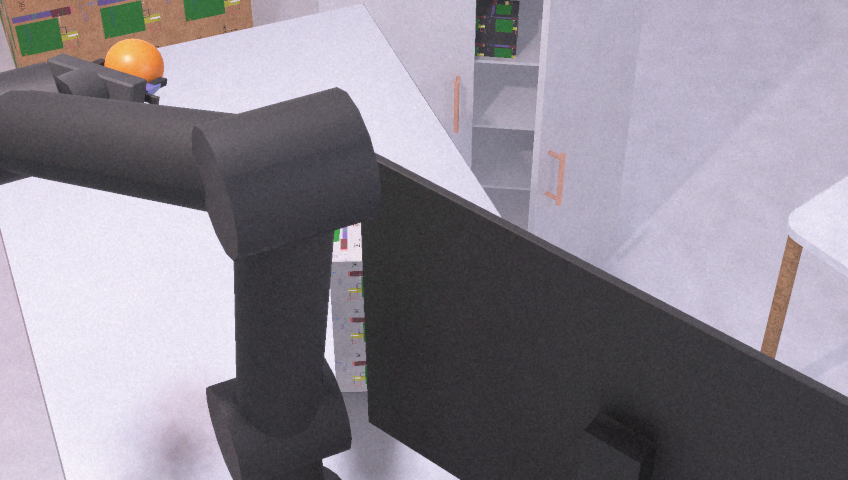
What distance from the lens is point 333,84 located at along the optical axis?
1.974 meters

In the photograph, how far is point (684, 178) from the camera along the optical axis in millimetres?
3144

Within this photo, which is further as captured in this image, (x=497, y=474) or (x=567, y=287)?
(x=497, y=474)

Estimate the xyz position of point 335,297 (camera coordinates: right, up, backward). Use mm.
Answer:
(-91, -59, -1462)

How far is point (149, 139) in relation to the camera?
1068 mm

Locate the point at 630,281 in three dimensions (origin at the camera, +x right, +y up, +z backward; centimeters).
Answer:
(42.1, -8.5, -290.7)

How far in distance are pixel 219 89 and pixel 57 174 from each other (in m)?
0.793

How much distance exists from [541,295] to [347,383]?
0.457m

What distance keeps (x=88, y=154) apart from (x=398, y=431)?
0.452 m

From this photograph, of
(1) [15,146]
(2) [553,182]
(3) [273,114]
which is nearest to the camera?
(3) [273,114]

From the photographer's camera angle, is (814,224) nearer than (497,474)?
No

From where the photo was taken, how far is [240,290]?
109.8cm

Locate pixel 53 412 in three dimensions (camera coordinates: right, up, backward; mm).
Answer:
(-401, -187, -1542)

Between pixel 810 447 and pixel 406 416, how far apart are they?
45.6cm

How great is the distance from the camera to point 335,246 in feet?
4.733

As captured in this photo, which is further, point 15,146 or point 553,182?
point 553,182

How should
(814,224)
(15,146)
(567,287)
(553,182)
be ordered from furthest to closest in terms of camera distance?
(553,182) → (814,224) → (15,146) → (567,287)

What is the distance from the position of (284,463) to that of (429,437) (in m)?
0.165

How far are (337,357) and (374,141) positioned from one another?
0.441 m

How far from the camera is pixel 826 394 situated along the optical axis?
1.003m

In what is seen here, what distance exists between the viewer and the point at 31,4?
9.910 feet

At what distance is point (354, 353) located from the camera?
4.988ft

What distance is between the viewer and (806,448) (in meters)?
1.046
